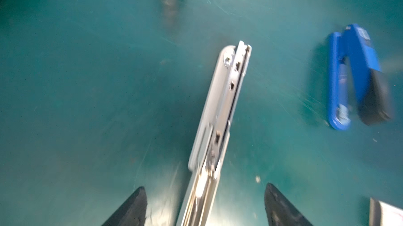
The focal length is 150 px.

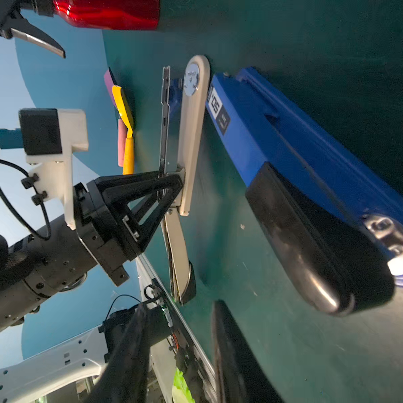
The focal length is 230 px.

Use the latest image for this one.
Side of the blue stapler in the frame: right.
